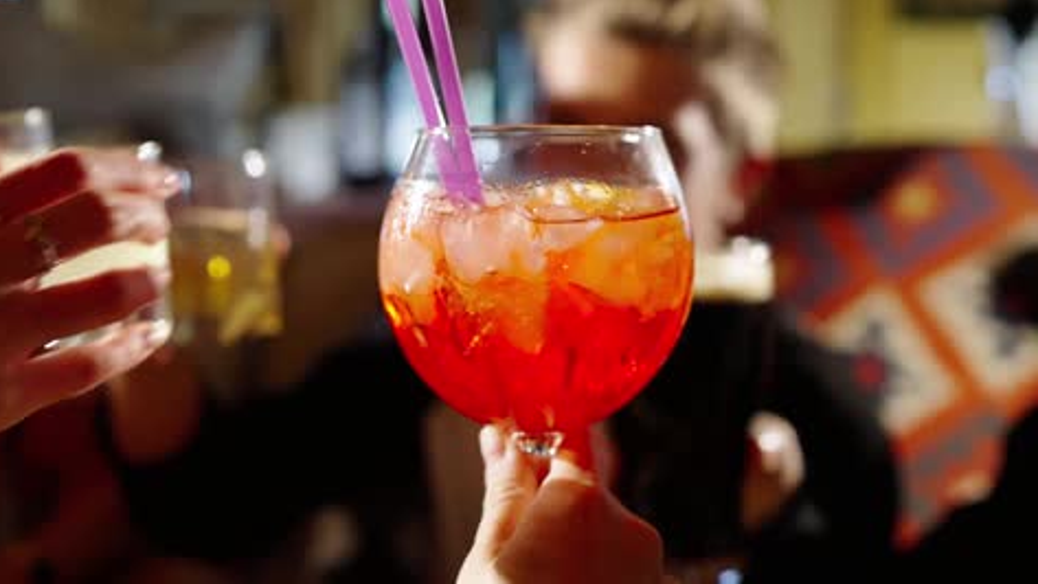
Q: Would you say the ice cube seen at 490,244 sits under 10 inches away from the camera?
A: No
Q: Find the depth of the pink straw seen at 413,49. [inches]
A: 20 inches
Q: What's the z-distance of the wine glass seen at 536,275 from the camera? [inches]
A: 19 inches
